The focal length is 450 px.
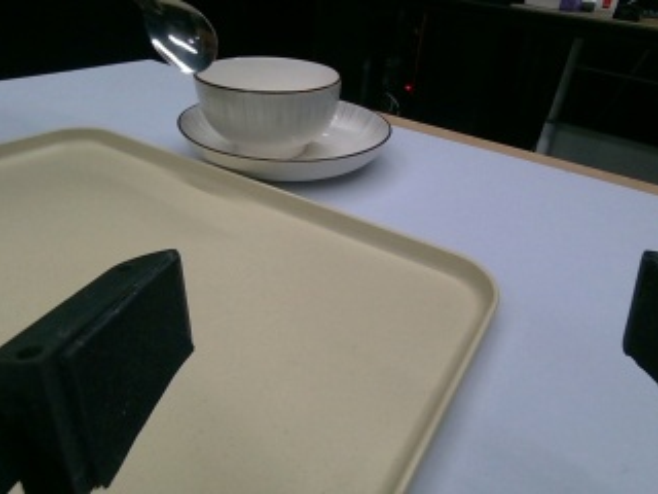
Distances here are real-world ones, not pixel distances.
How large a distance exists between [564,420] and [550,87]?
1572mm

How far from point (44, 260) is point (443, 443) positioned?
0.751 feet

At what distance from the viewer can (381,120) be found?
40.3 centimetres

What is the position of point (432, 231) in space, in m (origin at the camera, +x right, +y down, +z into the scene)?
(0.072, -0.011, 0.302)

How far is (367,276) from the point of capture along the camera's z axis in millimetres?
252

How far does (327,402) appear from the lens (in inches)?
7.26

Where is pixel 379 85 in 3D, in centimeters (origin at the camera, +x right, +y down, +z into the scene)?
(21.1, -66.7, 183.3)

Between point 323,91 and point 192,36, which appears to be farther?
point 323,91

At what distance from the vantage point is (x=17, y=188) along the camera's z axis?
32.3cm

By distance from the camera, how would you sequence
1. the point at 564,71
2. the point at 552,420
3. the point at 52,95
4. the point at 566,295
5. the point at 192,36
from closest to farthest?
the point at 552,420, the point at 566,295, the point at 192,36, the point at 52,95, the point at 564,71

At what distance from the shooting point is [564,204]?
0.344m

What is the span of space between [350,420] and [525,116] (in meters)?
1.648

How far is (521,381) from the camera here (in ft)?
0.648

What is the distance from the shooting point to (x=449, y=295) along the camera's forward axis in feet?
0.785

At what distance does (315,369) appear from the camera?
0.198 m

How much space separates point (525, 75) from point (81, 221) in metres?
1.580

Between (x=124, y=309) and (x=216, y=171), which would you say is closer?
(x=124, y=309)
